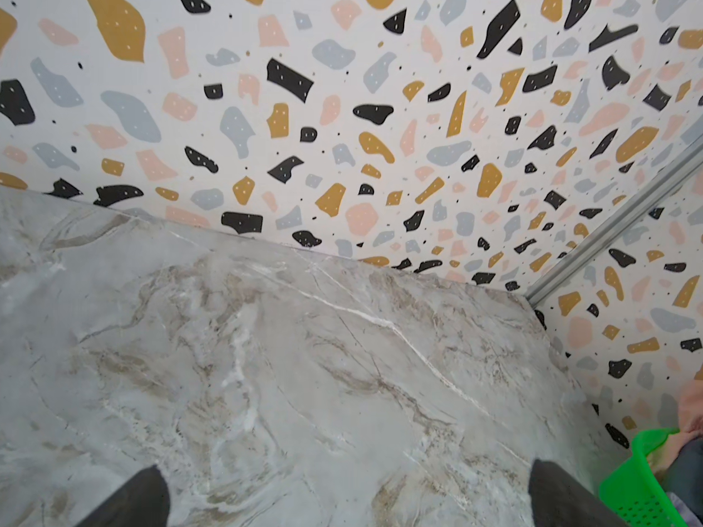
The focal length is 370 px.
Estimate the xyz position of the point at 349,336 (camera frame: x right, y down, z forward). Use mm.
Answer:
(-4, 90, 483)

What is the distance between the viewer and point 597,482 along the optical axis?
1.775ft

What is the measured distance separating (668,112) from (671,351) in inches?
14.62

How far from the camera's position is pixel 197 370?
357mm

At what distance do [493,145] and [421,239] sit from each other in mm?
180

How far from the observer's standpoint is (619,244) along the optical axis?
73.8cm

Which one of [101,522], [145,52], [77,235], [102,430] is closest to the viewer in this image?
[101,522]

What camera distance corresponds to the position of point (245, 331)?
0.412 metres

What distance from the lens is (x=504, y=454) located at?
0.486 meters

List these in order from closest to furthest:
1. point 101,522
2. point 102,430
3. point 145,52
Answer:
point 101,522 → point 102,430 → point 145,52

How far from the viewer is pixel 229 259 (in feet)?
1.535

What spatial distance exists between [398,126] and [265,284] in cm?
25.3

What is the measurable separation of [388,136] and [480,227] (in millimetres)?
267

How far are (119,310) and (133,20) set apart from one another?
24.7 centimetres

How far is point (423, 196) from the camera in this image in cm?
58.3

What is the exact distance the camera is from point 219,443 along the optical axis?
1.067ft

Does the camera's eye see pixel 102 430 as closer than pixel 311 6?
Yes

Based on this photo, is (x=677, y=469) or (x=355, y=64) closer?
(x=355, y=64)

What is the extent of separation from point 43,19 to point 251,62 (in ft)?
0.560

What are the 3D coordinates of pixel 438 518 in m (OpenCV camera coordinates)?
(0.090, 0.247, 0.381)

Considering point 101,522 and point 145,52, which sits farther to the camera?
point 145,52

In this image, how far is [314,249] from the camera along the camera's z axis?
1.956ft

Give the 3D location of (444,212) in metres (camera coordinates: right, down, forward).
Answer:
(0.152, -0.077, 0.618)
